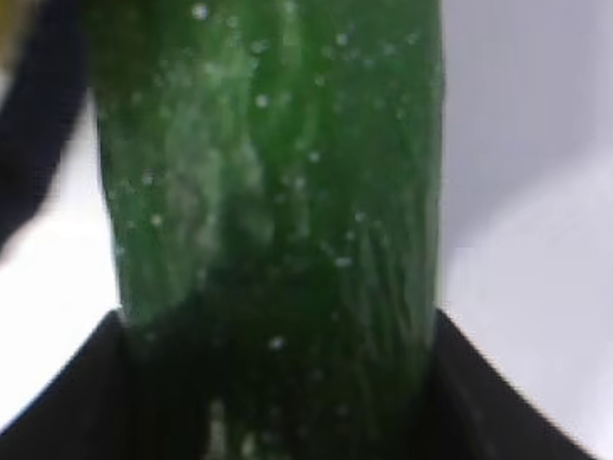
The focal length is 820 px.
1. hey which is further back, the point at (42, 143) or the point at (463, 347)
Farther: the point at (42, 143)
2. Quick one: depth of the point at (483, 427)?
About 86 mm from the camera.
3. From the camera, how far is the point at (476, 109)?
Looks like 136 mm.
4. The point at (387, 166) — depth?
Estimated at 89 mm.
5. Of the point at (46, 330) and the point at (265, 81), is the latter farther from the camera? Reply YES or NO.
NO
